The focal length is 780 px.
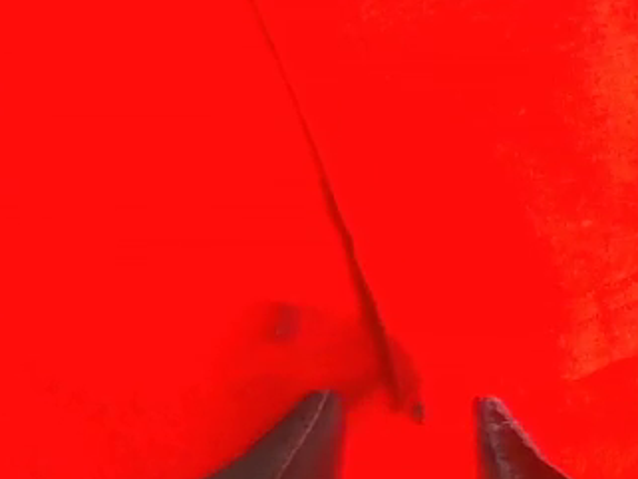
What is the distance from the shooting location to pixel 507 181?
0.162 m

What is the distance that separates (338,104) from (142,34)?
0.037 metres

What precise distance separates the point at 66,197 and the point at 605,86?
0.360 ft

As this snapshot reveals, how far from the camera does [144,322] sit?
15.4 centimetres

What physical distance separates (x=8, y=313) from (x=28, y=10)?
0.171ft

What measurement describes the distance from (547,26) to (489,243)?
0.152 ft

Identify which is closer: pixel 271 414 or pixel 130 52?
pixel 130 52

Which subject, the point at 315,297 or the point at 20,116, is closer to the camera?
the point at 20,116

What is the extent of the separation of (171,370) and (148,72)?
0.057 metres

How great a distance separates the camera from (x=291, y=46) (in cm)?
14.6

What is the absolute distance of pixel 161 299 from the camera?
153 mm

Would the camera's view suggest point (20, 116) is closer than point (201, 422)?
Yes

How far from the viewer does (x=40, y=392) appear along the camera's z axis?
0.152 metres

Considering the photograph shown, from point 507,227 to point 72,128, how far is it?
87 millimetres

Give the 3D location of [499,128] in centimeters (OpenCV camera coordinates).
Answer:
(3.8, -2.3, 15.8)

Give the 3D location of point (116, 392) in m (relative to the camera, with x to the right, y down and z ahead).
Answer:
(-0.038, 0.030, 0.156)

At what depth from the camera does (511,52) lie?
0.154 metres

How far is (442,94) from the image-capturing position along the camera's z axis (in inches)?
6.06

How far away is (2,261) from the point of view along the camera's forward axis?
14.4 cm

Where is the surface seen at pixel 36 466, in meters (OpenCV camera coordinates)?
(-0.053, 0.043, 0.155)

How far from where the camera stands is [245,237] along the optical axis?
0.153 meters
